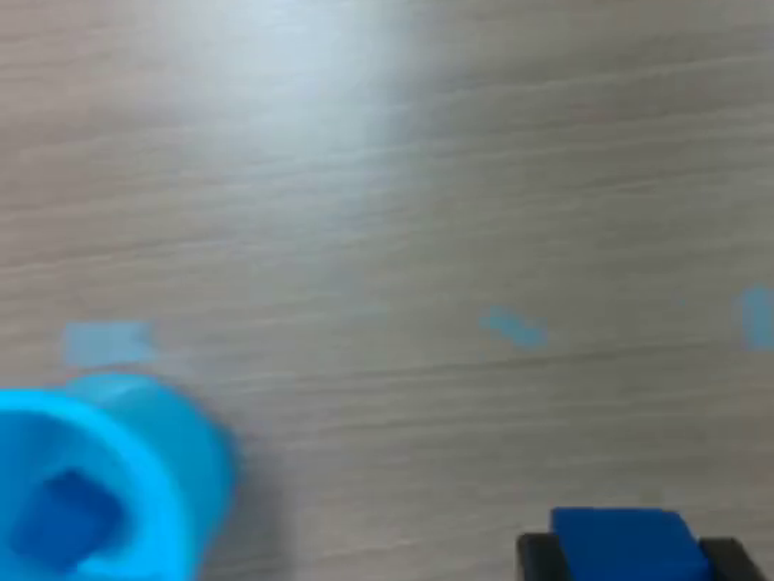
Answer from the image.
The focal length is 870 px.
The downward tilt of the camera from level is 80°.
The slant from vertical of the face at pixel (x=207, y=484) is 6°.
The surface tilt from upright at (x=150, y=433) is 10°.
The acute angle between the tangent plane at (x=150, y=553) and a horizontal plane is 16°.
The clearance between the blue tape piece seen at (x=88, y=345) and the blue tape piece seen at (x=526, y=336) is 130 mm.
